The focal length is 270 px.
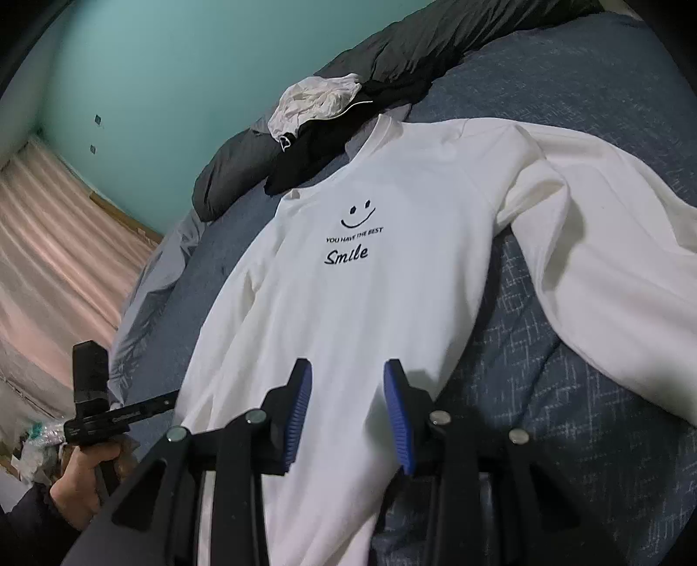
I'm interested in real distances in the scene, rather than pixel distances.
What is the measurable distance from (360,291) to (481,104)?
0.940 feet

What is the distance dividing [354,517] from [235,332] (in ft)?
0.749

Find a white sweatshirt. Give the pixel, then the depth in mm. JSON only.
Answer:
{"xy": [348, 304], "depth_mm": 196}

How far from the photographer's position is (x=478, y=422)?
104 millimetres

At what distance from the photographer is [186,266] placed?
1011 mm

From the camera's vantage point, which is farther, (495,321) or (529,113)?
(529,113)

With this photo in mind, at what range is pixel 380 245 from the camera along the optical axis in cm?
20.4

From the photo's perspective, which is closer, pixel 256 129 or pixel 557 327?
pixel 557 327

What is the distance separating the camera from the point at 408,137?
0.917 feet

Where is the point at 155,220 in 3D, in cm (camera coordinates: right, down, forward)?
(-134.4, -54.2, 146.2)

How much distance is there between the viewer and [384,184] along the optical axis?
246 millimetres

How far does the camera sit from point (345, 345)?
0.586 ft

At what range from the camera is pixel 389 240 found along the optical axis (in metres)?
0.198

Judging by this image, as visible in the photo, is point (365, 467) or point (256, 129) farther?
point (256, 129)

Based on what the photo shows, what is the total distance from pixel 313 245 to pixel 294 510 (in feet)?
0.778

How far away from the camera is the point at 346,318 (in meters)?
0.191

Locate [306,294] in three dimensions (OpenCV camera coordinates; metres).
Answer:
(-0.037, -0.003, 0.238)

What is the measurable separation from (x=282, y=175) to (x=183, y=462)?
0.568 m
